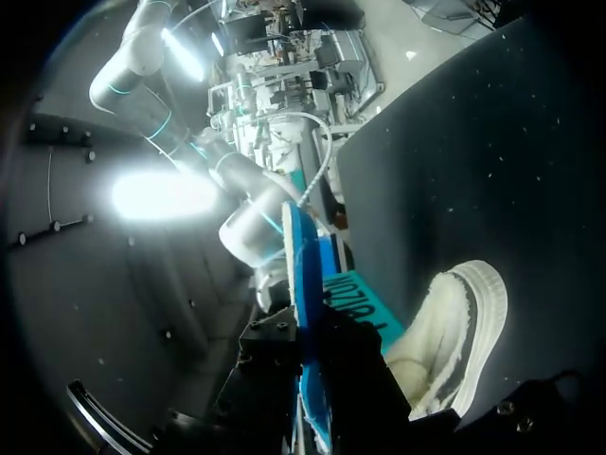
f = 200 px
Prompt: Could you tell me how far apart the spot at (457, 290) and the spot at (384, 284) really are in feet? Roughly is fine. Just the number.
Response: 1

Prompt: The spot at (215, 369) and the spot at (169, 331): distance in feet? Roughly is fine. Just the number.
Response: 3

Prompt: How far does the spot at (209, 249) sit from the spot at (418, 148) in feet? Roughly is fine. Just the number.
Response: 16

